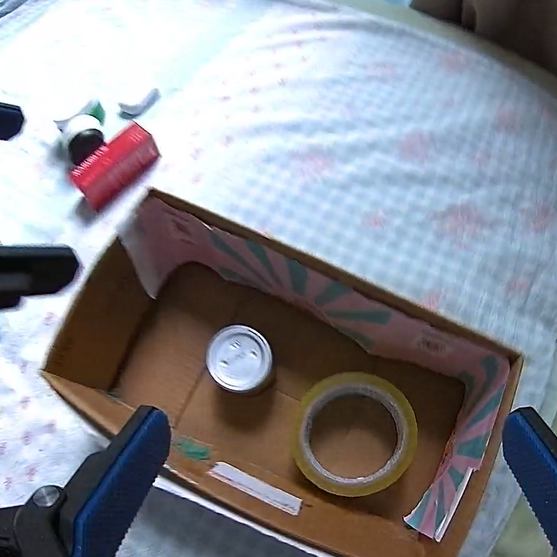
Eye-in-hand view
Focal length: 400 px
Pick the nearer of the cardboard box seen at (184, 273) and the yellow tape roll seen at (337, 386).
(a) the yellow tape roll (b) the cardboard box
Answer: (a)
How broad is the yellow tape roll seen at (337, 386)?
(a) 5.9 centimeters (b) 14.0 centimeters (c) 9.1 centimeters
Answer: (c)
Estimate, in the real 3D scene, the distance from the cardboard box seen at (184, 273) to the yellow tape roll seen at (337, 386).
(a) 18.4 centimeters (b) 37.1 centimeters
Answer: (a)
